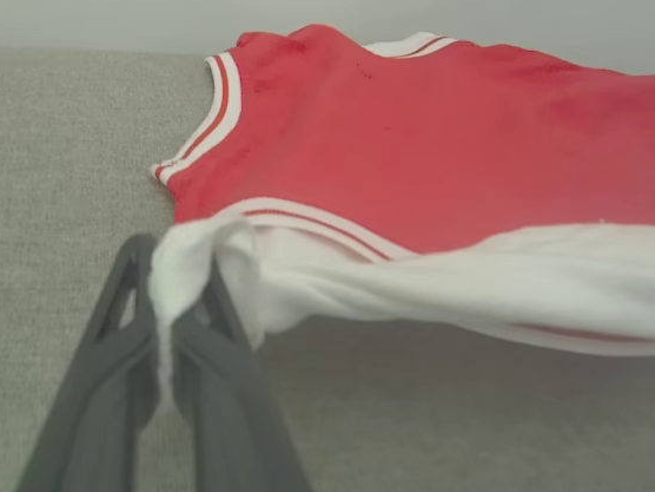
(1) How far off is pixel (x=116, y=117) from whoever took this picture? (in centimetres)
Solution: 28.0 cm.
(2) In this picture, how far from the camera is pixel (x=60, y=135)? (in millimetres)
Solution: 257 mm.
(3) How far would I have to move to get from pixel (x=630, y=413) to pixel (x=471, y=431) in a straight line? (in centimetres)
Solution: 6.0 cm.
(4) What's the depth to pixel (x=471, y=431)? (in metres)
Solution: 0.198 m.
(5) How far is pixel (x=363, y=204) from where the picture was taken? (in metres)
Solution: 0.252 m.
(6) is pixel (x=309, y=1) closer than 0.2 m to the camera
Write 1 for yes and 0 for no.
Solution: 0
